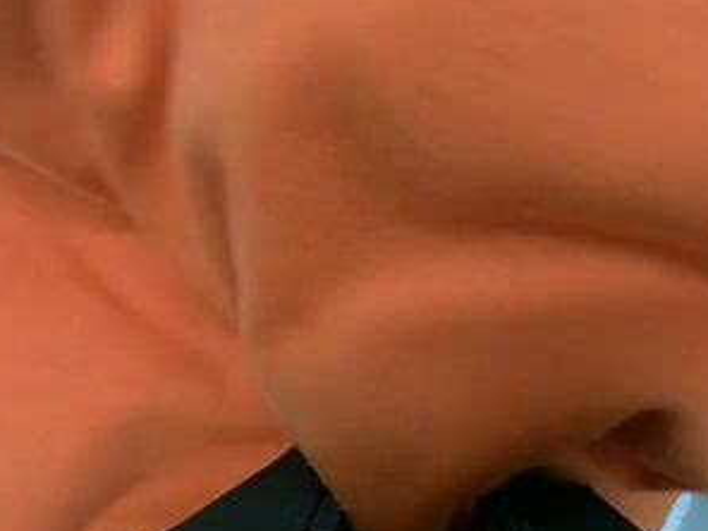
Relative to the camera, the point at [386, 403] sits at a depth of 9.2cm.
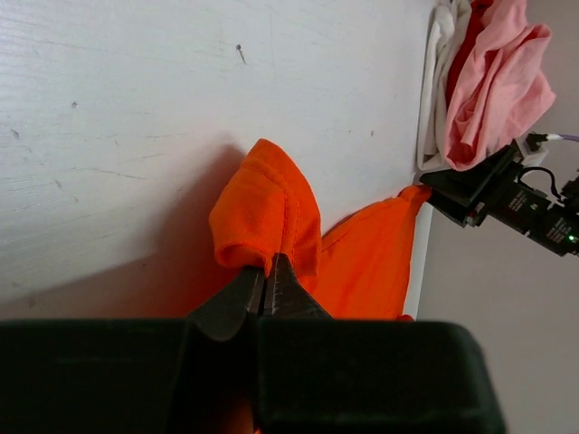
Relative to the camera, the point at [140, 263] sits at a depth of 14.9cm.
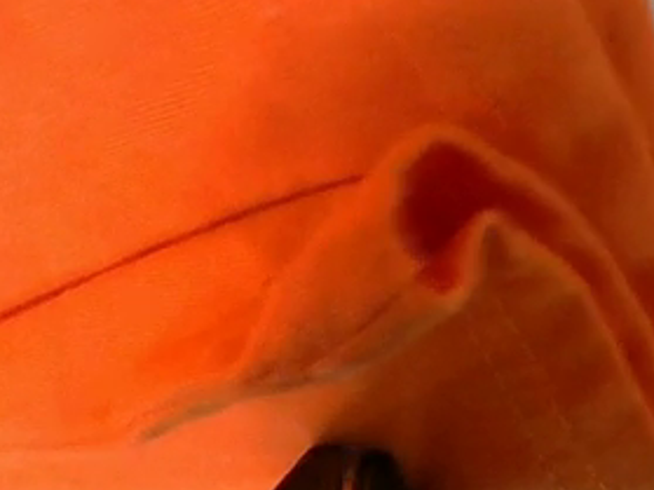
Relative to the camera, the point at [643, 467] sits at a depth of 12.4cm.
